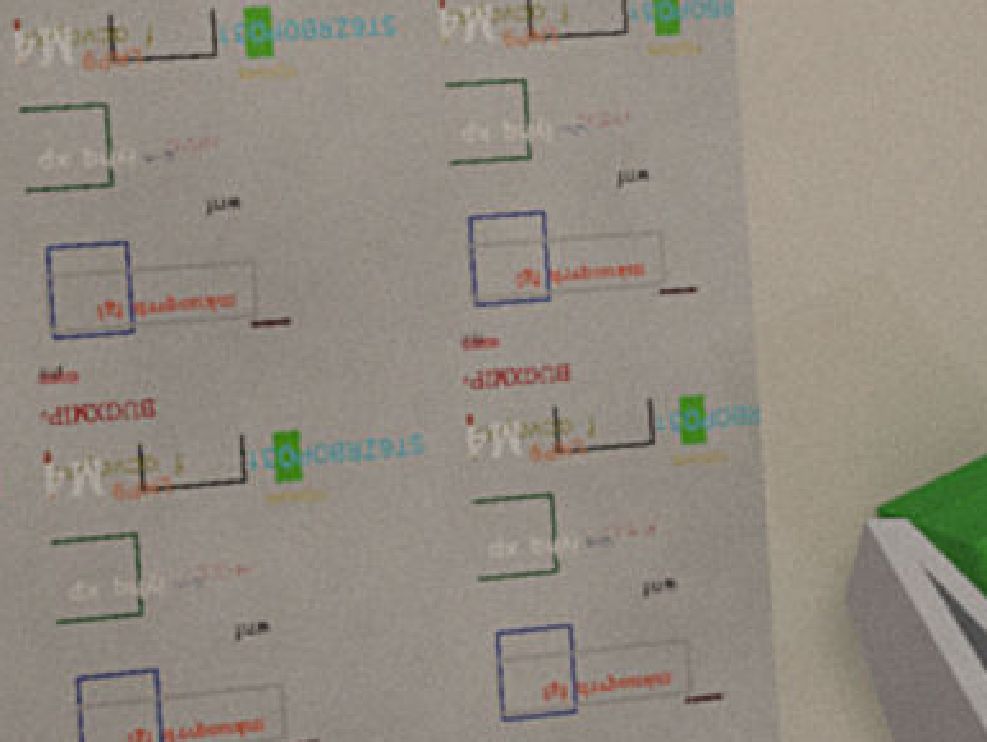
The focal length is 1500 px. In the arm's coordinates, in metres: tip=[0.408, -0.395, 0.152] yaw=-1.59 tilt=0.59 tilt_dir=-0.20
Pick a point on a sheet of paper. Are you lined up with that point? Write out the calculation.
Sheet of paper: at (95, 195)
Where the gripper would land: (194, 385)
Gap right in the picture ~ -0.015 m
Gap up in the picture ~ 0.031 m
Picture right, in the arm's axes = (cos(yaw), sin(yaw)) = (cos(-1.59), sin(-1.59)) = (-0.019, -1.000)
Picture up, in the arm's axes = (-sin(yaw), cos(yaw)) = (1.000, -0.019)
Move = gap right * picture right + gap up * picture up = -0.015 * (-0.019, -1.000) + 0.031 * (1.000, -0.019) = (0.031, 0.014) m
Goal = tip + move = (0.408, -0.395) + (0.031, 0.014) = (0.439, -0.381) m
Distance to move = sqrt(0.031**2 + 0.014**2) = 0.034 m
Lined up (within 0.02 m)? 0.034 >= 0.02, so no
